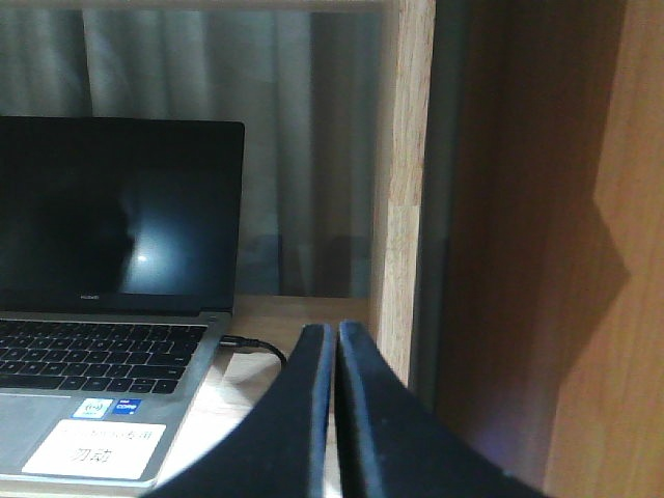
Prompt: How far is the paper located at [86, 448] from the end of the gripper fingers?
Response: ~0.33 meters.

